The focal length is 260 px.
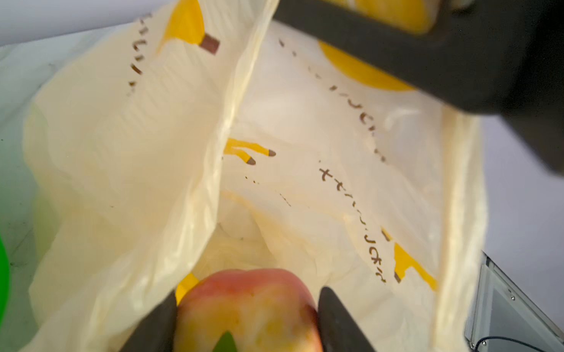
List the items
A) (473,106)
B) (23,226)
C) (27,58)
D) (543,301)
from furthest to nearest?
(543,301), (27,58), (23,226), (473,106)

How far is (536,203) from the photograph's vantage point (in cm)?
51.7

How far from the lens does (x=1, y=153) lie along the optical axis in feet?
0.843

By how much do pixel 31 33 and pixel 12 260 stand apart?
0.321 metres

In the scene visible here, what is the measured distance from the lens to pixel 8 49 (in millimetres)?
305

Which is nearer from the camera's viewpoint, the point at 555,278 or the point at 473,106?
the point at 473,106

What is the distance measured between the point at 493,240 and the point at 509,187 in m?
0.124

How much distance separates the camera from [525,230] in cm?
55.0

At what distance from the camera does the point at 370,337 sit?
0.259 metres

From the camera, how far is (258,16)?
75 millimetres

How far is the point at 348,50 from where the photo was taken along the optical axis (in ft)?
0.252

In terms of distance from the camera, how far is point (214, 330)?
79 millimetres

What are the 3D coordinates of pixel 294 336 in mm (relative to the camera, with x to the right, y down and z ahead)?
(3, 44, 82)

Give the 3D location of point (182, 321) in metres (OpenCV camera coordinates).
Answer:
(-0.032, 0.044, 0.083)

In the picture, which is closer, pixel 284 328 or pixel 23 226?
pixel 284 328

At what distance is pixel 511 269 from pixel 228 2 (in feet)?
2.450

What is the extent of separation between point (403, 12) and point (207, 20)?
2.33 inches

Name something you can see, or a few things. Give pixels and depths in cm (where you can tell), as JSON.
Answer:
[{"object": "bag", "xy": [134, 153]}, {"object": "apple", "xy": [246, 328], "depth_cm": 7.9}]
